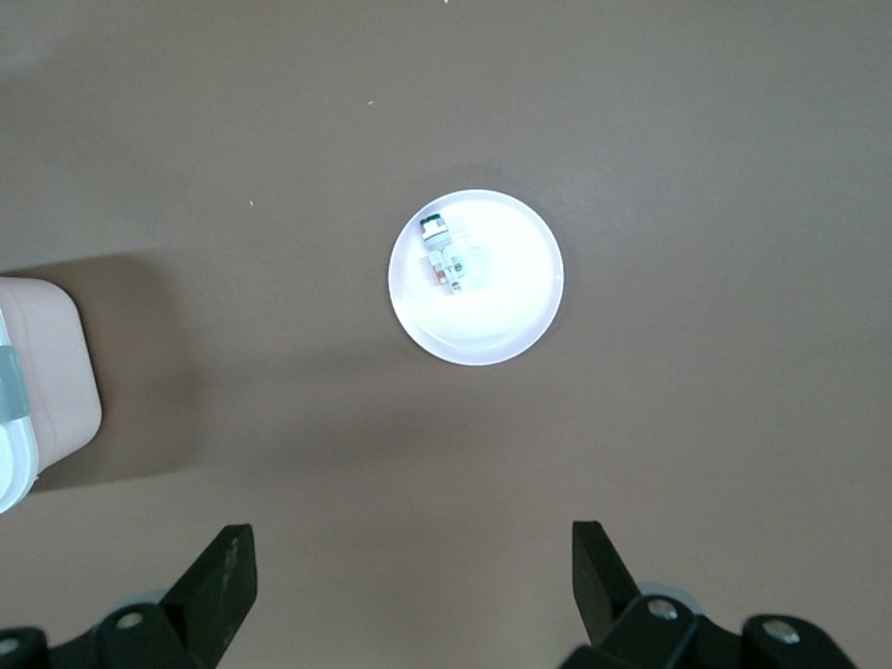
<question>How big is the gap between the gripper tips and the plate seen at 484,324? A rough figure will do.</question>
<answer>Something like 43 cm.</answer>
